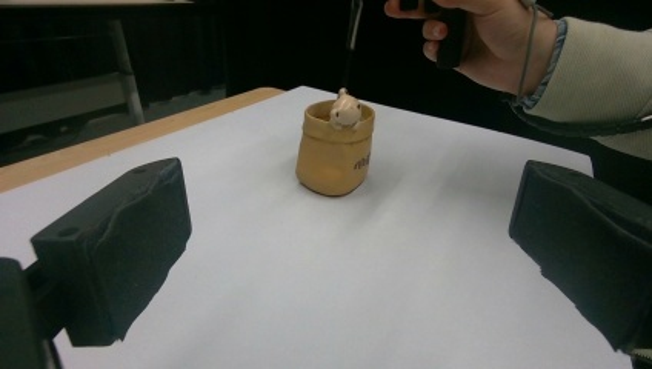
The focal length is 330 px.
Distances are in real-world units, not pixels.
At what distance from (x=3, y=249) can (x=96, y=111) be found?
1.913 m

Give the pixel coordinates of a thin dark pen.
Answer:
(352, 39)

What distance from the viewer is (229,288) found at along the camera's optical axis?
0.242 meters

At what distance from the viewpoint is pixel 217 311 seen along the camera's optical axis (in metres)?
0.225

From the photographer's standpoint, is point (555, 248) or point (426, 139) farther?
point (426, 139)

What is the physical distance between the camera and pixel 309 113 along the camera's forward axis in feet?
1.156

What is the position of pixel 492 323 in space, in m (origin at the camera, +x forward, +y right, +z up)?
(0.230, 0.115, -0.096)

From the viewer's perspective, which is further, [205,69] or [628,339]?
[205,69]

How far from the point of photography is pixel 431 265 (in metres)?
0.275

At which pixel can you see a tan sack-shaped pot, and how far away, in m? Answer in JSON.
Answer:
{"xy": [334, 151], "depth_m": 0.324}

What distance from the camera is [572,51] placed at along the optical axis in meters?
0.286

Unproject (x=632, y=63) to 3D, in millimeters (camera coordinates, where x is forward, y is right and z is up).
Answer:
(282, 261, 103)

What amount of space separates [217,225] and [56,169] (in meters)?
0.242

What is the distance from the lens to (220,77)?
285.3cm

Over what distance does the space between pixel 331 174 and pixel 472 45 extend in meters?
0.193

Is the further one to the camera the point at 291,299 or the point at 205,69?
the point at 205,69

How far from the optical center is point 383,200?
35.2 cm

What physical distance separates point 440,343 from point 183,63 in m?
2.763

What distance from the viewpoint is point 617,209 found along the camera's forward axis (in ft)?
0.210
